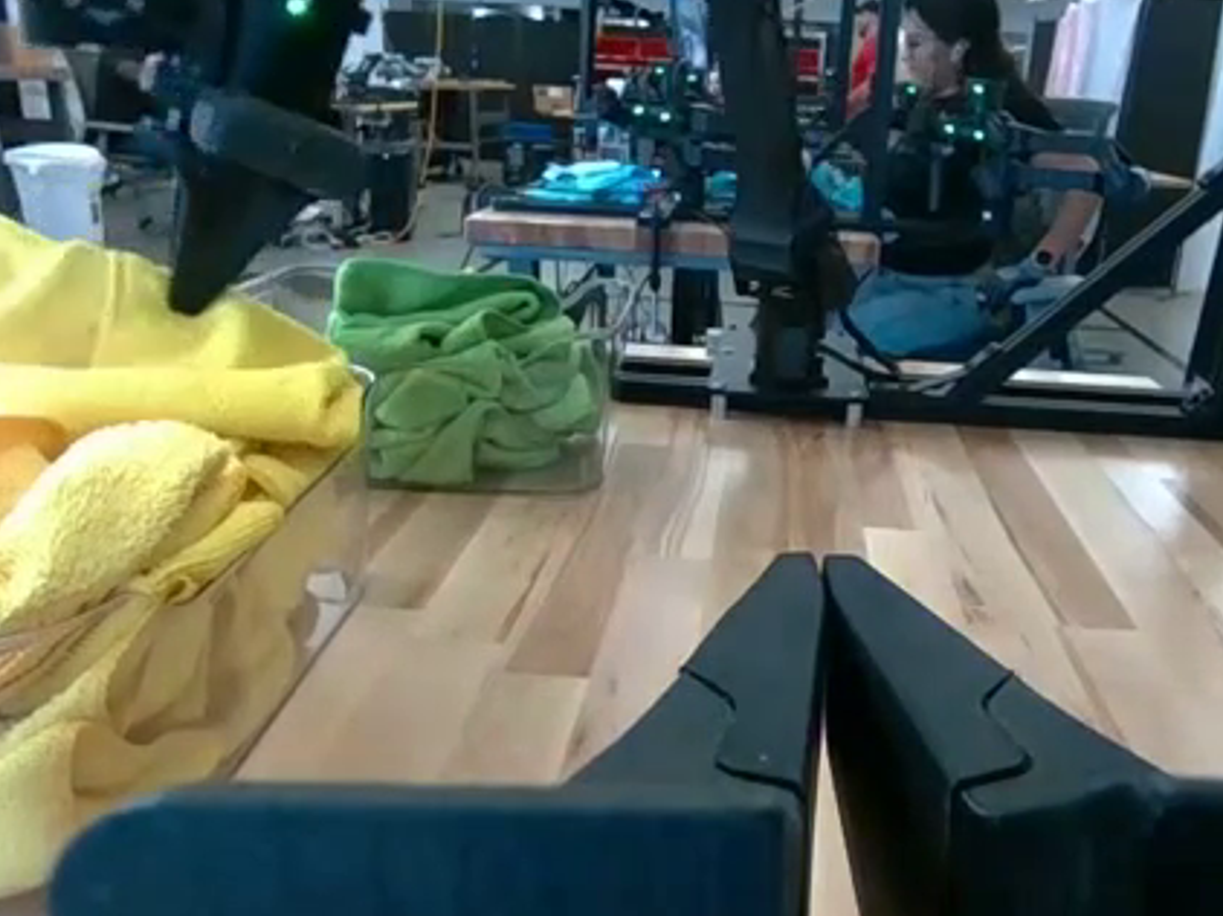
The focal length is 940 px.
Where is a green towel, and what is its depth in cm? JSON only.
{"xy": [488, 392], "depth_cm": 58.0}
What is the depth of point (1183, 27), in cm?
415.7
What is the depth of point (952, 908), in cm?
6.3
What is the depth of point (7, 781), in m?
0.254
